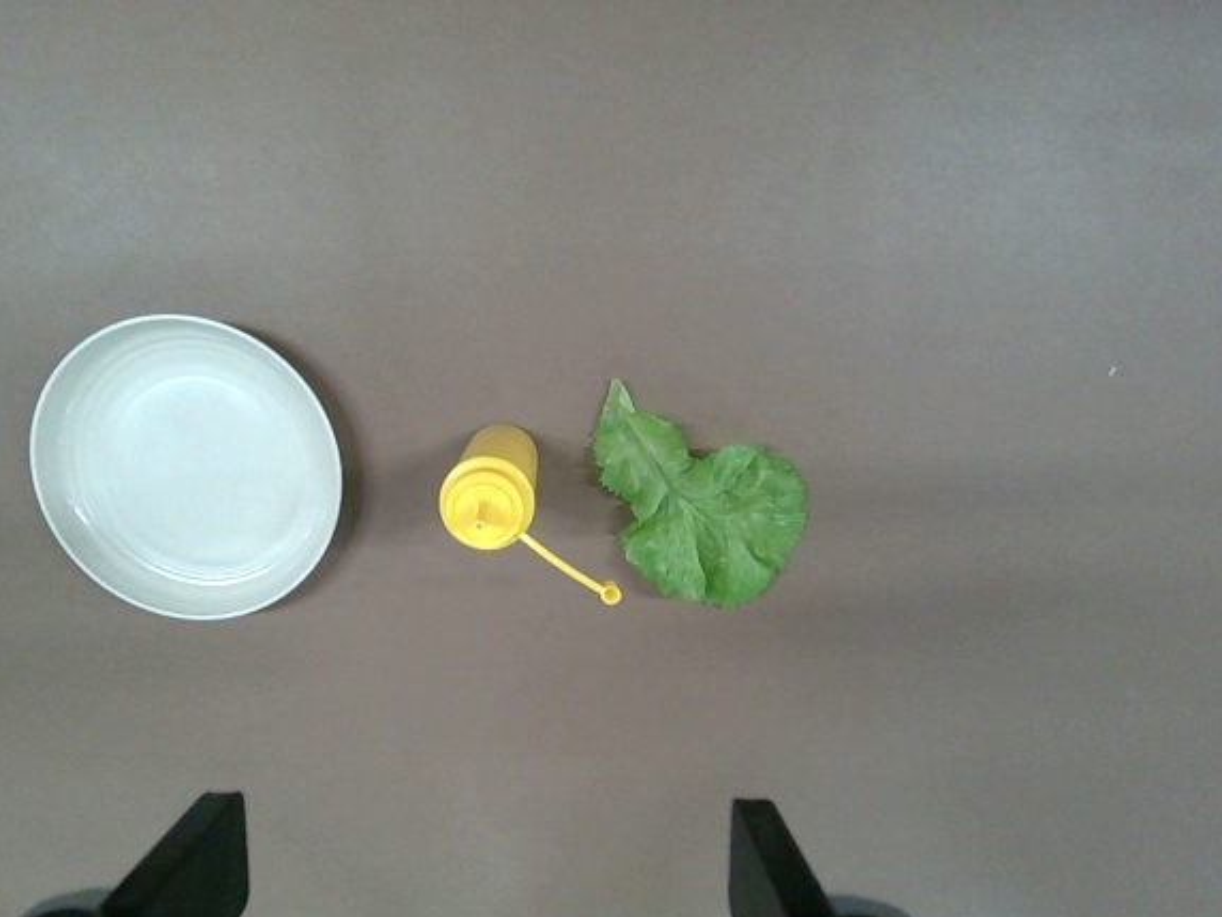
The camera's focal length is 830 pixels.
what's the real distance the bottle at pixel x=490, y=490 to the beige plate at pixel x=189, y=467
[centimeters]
25.6 cm
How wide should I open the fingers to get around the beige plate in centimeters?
19.9 cm
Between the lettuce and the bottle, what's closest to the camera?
the bottle
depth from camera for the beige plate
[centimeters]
54.3 cm
